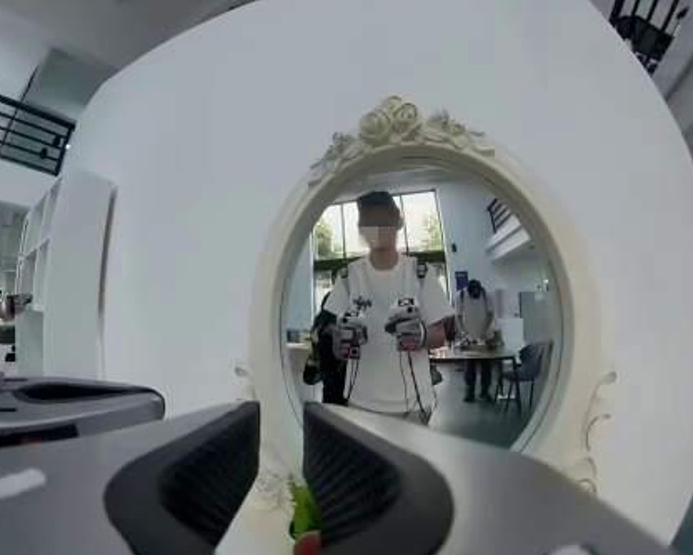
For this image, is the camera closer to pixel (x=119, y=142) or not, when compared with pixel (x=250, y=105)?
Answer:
Nope
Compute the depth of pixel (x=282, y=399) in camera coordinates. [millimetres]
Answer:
The picture puts pixel (x=282, y=399) at a depth of 409 millimeters.
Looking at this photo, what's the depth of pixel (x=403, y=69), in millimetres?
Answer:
The distance from the camera to pixel (x=403, y=69) comes out to 429 millimeters.
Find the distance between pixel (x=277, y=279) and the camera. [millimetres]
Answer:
Looking through the camera, pixel (x=277, y=279) is about 425 millimeters away.
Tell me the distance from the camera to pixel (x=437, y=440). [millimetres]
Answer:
The distance from the camera to pixel (x=437, y=440) comes out to 76 millimeters.
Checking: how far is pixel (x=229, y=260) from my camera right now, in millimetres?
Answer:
From the viewpoint of this photo, pixel (x=229, y=260) is 474 millimeters away.
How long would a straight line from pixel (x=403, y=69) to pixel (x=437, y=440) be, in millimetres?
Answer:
Measured in 3D, the distance from pixel (x=403, y=69) to pixel (x=437, y=440) is 589 millimeters.
